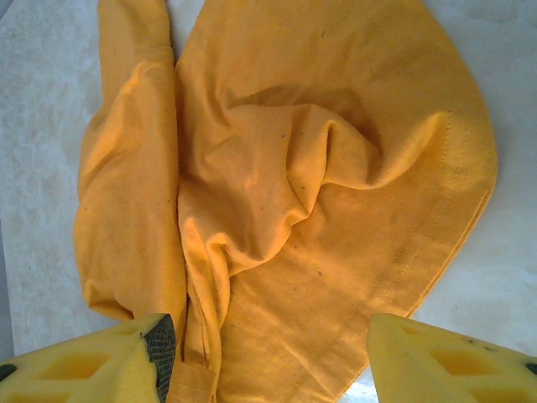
hand-frame displacement to the cloth at (x=268, y=369) ... 0.0 inches to the left / 4.7 inches down / 3.1 inches forward
end effector lateral offset to the hem at (x=448, y=227) ... 3.2 inches to the right
the hem at (x=448, y=227) depth along approach from fingertips ... 2.4 inches
